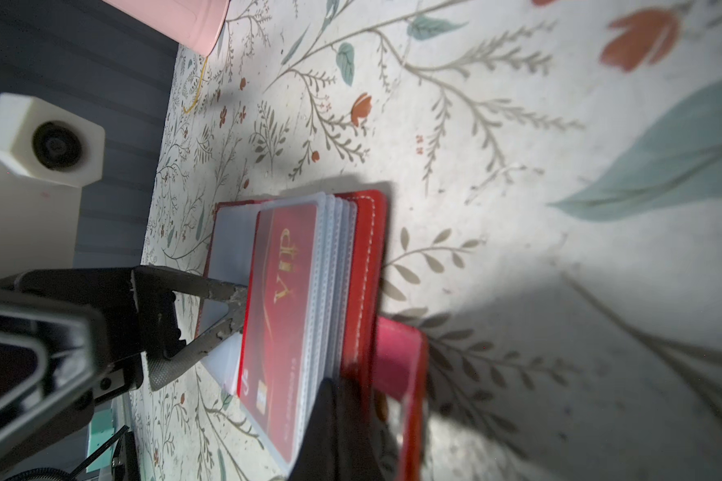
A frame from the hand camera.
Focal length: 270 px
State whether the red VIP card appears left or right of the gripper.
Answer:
For the red VIP card, it's left.
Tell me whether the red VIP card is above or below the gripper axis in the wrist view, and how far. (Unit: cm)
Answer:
Should be 2.8 cm up.
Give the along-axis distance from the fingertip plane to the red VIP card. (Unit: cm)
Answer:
Something like 2.6 cm.
